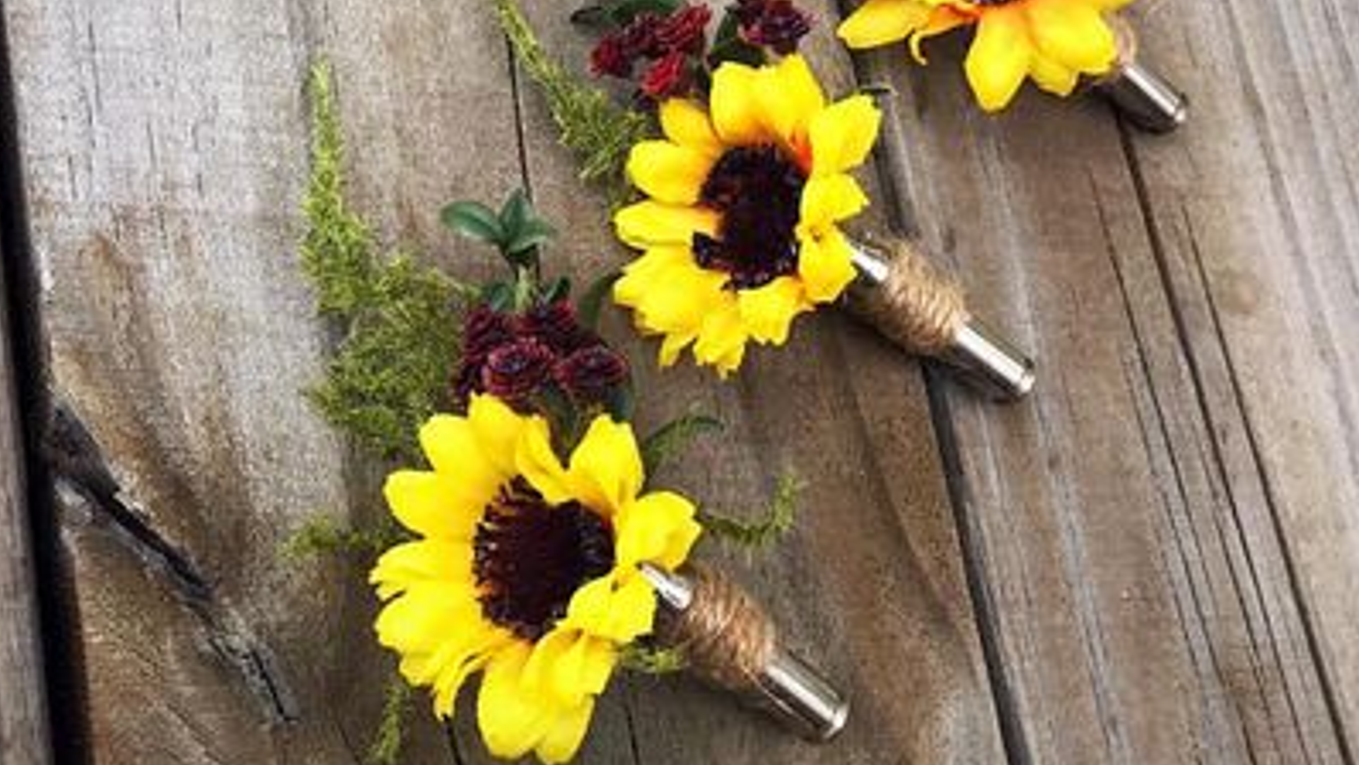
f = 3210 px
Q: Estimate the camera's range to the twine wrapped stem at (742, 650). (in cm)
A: 49.3
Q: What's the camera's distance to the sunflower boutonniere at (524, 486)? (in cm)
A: 48.7
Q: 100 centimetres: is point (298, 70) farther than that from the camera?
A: no
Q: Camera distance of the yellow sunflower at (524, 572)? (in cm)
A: 48.1
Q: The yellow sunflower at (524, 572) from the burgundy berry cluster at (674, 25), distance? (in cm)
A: 9.3
